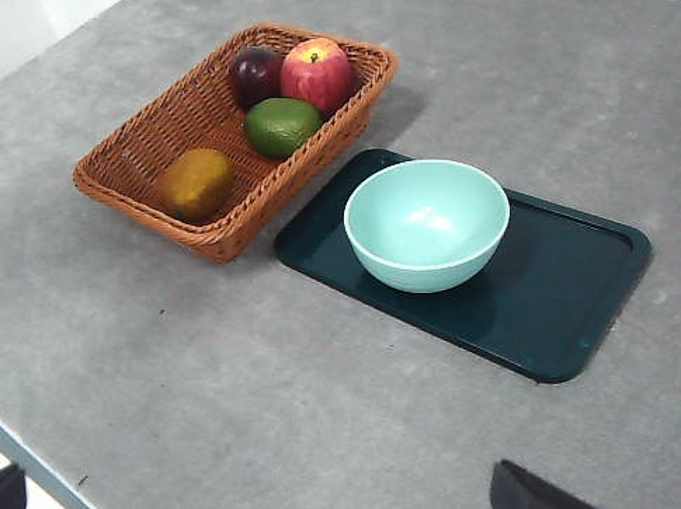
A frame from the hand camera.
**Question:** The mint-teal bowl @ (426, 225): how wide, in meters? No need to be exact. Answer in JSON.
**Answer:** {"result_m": 0.12}

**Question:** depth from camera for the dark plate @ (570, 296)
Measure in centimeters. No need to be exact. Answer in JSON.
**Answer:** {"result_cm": 47}

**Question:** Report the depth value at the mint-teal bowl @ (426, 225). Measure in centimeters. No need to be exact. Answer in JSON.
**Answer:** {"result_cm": 53}

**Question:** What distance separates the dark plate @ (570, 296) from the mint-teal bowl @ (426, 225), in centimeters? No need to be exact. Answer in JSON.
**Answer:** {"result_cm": 13}

